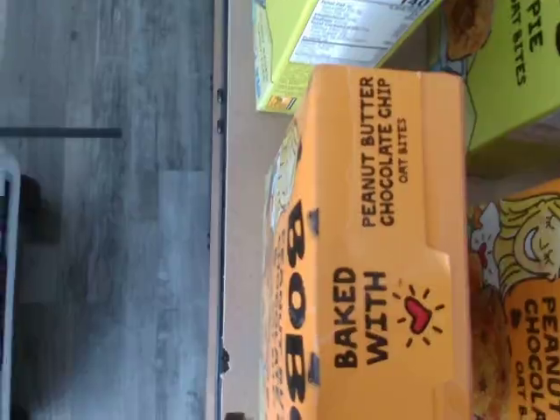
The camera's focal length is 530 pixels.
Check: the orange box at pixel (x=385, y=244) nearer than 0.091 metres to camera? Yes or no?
No
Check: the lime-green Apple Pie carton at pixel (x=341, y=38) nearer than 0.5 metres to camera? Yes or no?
Yes
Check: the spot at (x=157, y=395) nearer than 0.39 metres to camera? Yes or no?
No
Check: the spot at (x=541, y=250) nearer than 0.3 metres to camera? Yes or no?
Yes
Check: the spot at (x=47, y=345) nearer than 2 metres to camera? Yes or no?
Yes
